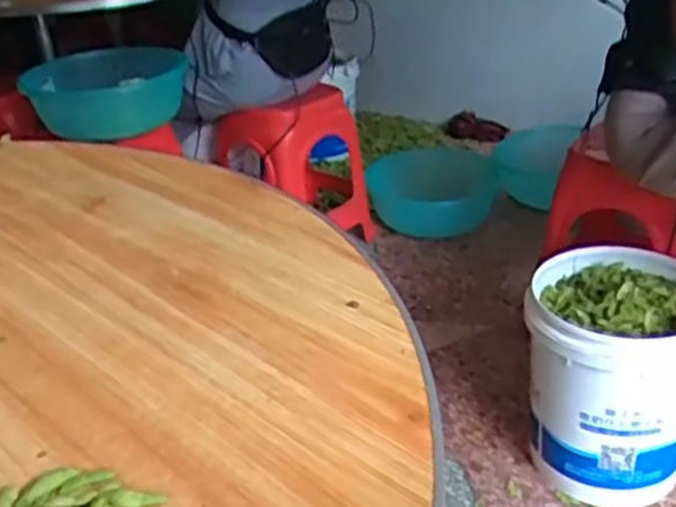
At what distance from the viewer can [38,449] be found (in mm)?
503

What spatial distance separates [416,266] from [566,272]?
0.728m

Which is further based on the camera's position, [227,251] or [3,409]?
[227,251]

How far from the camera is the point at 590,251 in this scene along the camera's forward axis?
1.392m

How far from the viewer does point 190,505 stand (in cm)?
45.4

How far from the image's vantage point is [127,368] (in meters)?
0.573

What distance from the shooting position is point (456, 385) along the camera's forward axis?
1704 mm

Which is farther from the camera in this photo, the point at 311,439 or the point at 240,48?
the point at 240,48

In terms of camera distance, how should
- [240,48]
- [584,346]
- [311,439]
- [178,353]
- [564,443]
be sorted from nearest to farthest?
1. [311,439]
2. [178,353]
3. [584,346]
4. [564,443]
5. [240,48]

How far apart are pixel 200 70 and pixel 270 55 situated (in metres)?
0.180

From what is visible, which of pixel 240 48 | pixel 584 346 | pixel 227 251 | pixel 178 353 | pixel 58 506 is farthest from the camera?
pixel 240 48

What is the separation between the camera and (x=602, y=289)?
1.357 m

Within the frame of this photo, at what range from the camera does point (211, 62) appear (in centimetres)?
192.5

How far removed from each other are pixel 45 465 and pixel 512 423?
1253mm

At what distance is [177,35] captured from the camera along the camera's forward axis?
6.842ft

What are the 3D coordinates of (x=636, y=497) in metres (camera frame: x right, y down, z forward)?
(0.517, 0.422, 1.359)

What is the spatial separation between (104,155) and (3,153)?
14.3 cm

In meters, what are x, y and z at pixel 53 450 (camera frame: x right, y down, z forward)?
(-0.185, 0.128, 0.500)

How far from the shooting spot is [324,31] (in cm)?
200.2

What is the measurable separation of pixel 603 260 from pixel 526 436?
0.412 meters

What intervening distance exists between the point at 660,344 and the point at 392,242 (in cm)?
111.0

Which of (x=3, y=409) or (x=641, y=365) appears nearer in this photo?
(x=3, y=409)

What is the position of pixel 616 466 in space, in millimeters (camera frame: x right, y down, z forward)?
(469, 359, 1322)
